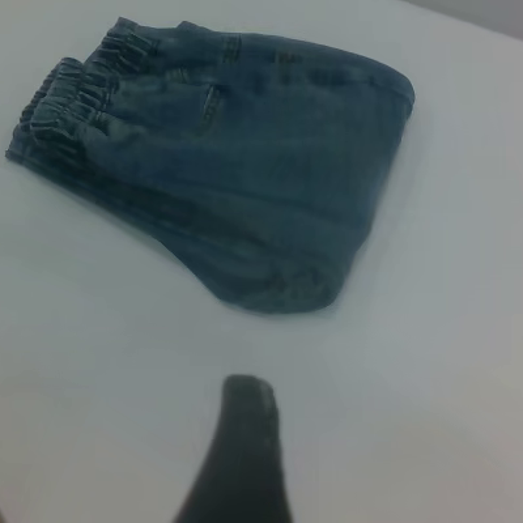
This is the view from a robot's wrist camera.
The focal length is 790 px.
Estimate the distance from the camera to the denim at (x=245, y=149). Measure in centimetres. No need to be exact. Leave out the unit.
54

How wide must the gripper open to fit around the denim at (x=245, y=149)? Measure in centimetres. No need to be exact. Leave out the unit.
26

